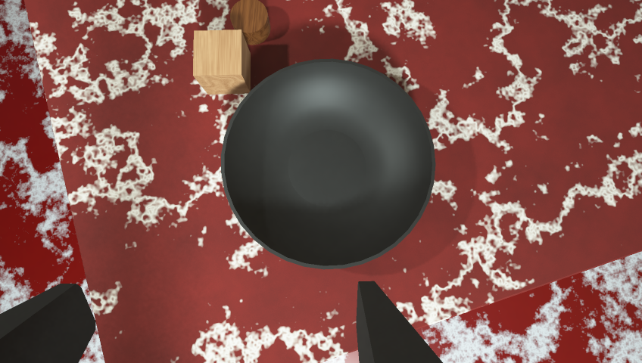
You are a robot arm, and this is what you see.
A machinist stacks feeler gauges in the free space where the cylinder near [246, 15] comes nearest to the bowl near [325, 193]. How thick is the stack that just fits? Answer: 61mm
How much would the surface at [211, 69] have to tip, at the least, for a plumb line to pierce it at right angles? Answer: 0 degrees
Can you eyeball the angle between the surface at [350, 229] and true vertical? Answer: 57 degrees
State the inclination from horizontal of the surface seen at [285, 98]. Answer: 44 degrees
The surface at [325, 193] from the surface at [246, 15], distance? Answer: 196mm
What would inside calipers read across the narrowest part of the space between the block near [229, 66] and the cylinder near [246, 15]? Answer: 10mm
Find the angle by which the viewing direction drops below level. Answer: 82 degrees
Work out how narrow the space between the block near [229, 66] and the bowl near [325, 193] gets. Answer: 17mm
